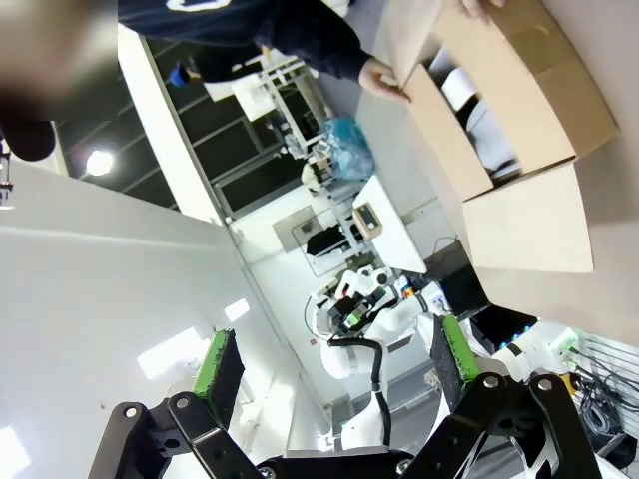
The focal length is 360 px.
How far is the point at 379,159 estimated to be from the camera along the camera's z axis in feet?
13.599

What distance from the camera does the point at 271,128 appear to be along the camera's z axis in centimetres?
531.9

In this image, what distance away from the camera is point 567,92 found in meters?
0.317

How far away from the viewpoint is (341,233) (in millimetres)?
5567

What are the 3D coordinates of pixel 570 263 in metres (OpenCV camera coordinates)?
(0.293, 0.020, 0.357)

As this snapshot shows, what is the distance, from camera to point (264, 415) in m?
3.306

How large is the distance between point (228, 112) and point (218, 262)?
265.0 centimetres

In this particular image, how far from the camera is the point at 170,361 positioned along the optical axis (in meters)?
2.392

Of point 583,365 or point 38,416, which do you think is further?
point 38,416

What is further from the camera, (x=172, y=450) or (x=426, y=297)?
(x=426, y=297)

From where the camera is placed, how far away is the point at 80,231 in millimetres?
2116

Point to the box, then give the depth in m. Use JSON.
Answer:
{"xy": [519, 109], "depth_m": 0.353}

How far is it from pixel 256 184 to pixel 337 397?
3.698 metres

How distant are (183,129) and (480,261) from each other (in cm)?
594.4

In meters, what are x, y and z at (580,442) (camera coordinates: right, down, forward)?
(0.068, 0.051, 0.068)

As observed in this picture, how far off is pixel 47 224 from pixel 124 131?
4.368m

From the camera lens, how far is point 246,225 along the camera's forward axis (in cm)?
566.6
